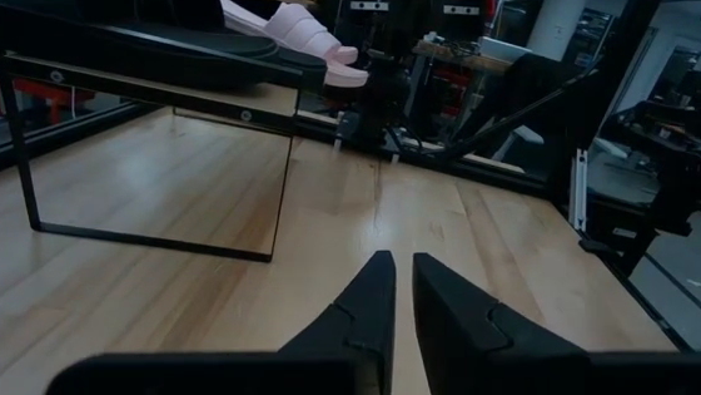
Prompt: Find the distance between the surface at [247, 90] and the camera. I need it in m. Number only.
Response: 0.314

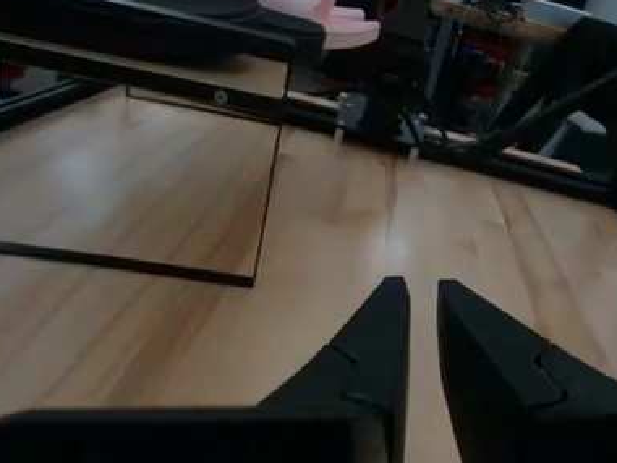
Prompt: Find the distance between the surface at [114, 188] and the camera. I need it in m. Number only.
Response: 0.490

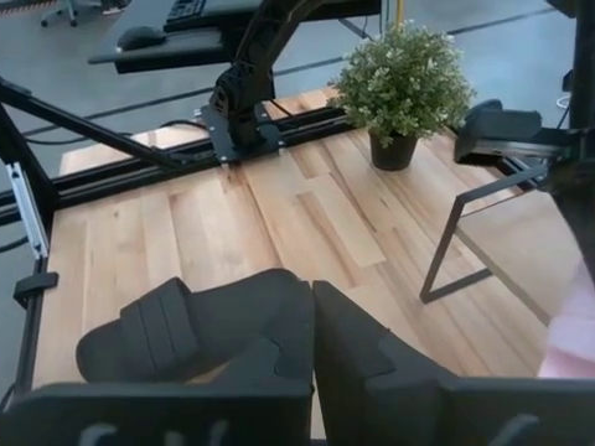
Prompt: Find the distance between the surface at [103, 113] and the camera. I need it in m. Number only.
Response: 2.534

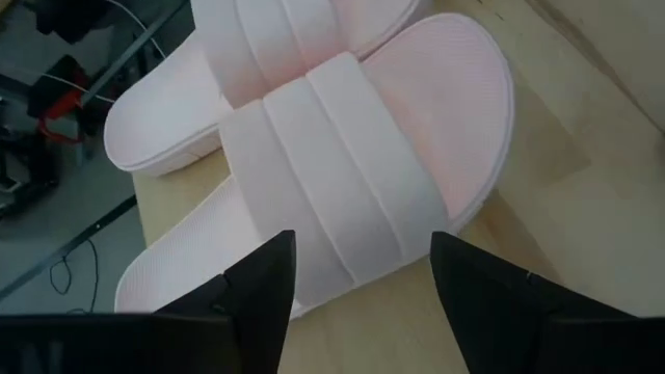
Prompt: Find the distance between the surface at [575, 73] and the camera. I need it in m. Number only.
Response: 0.279

